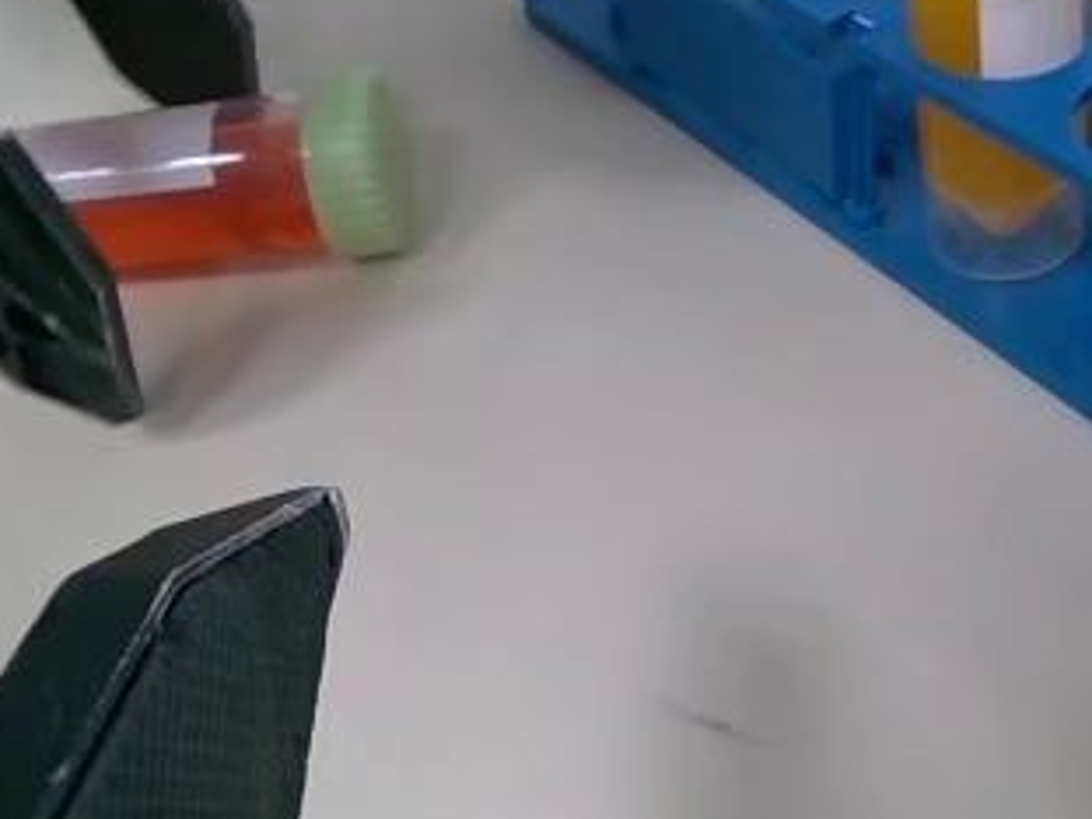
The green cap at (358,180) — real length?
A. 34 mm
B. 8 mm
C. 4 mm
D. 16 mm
A.
